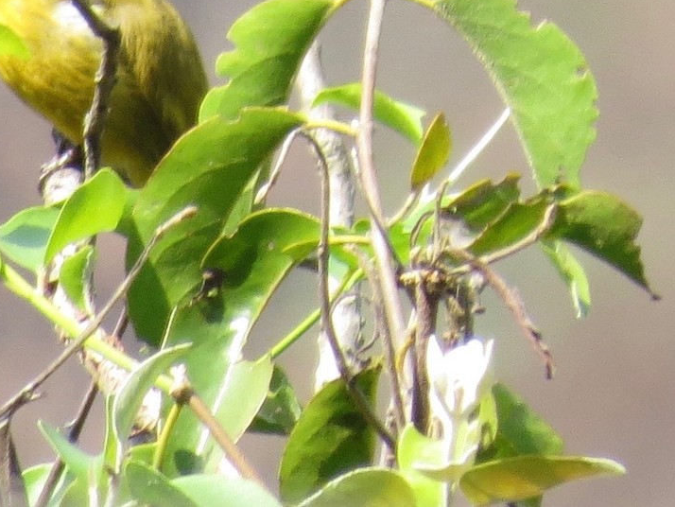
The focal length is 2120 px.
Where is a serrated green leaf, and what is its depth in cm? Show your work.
Location: (234, 322)
Endpoints: (180, 472), (275, 211)
Size in pixels = √((275 - 180)² + (472 - 211)²) = 278 px
Actual size ≈ 8.4 cm
Distance from the camera = focal length × actual size / size in pixels = 2120 × 8.4 / 278 = 64.1 cm
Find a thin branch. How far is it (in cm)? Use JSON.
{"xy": [370, 129], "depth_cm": 60.3}
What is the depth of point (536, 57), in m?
0.665
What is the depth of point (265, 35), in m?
0.675
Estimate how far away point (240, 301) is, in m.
0.648
